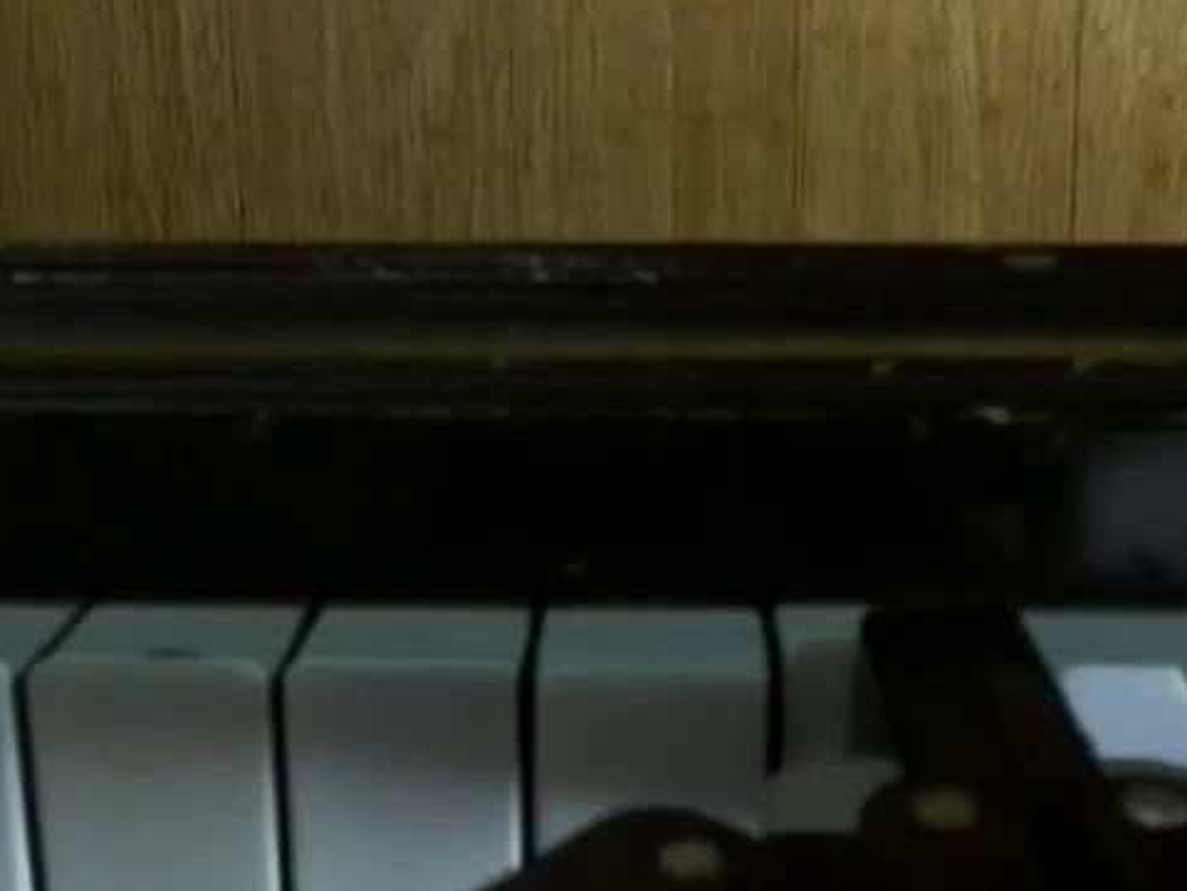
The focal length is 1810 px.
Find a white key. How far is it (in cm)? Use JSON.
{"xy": [154, 775], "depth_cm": 16.9}
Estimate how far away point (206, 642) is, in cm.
17.2
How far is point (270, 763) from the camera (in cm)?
16.9
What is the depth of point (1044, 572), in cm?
18.2
